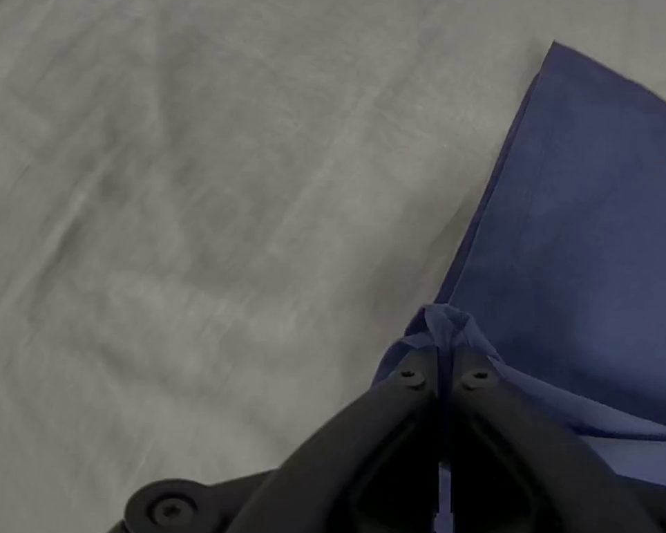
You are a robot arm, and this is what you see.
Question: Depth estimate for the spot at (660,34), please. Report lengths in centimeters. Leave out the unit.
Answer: 22.2

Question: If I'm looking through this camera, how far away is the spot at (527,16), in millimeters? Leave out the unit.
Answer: 224

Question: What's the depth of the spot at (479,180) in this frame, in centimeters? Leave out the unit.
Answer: 17.7

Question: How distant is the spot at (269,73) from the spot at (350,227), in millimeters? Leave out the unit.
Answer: 107

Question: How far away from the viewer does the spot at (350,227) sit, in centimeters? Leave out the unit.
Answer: 17.3

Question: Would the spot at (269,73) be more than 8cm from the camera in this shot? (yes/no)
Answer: Yes

